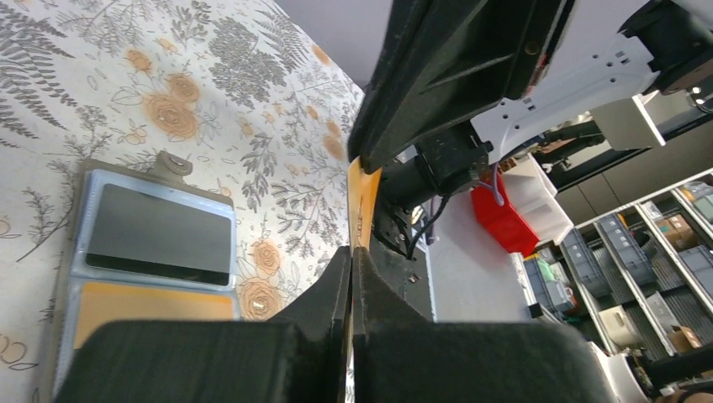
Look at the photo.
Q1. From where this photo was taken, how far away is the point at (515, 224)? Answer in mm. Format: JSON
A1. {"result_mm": 791}

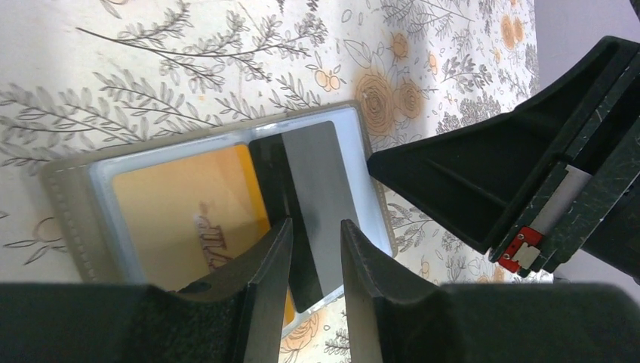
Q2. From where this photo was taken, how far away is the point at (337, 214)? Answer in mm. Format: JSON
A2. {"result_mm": 173}

